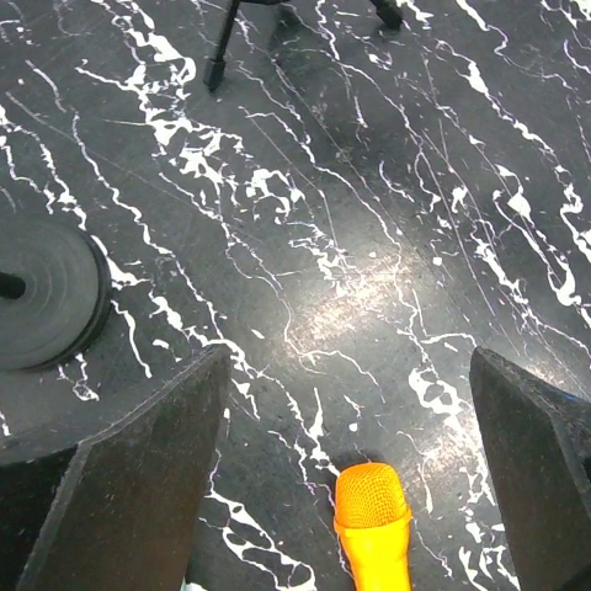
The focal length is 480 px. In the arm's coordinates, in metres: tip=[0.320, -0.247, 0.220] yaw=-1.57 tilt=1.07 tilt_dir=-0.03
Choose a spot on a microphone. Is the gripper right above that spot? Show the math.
Microphone: pixel (371, 507)
Spot straight below the gripper: (335, 378)
Error right in the picture ≈ 0.022 m
Error up in the picture ≈ -0.079 m
Picture right, in the arm's axes = (cos(yaw), sin(yaw)) = (cos(-1.57), sin(-1.57)) = (0.001, -1.000)
Picture up, in the arm's axes = (-sin(yaw), cos(yaw)) = (1.000, 0.001)
Move = error right × picture right + error up × picture up = 0.022 × (0.001, -1.000) + (-0.079) × (1.000, 0.001) = (-0.079, -0.022) m
New position = tip + move = (0.320, -0.247) + (-0.079, -0.022) = (0.241, -0.269) m
Length of the move = √((-0.079)² + (-0.022)²) = 0.082 m
Lined up (within 0.02 m)? 0.082 ≥ 0.02, so no
